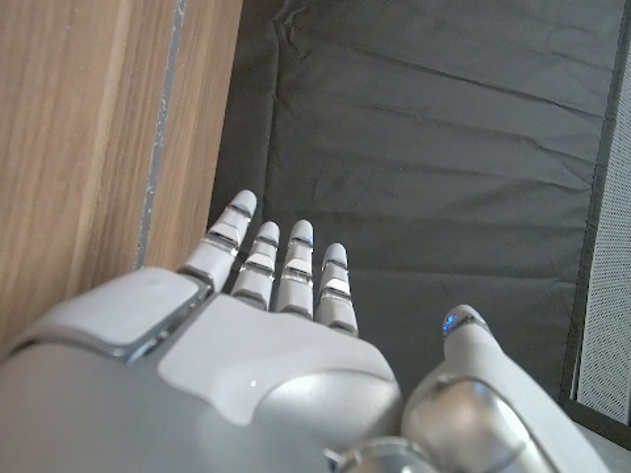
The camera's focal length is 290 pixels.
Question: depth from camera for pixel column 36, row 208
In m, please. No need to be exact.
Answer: 0.13

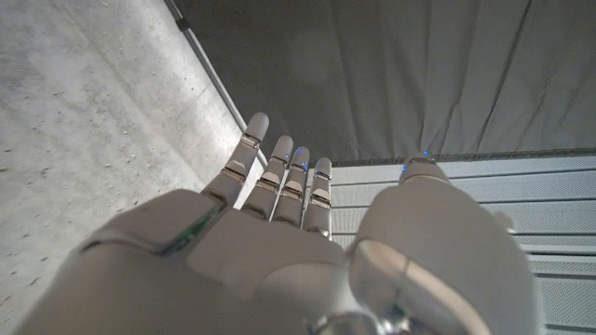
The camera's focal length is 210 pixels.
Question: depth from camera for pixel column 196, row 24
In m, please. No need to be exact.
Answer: 0.58

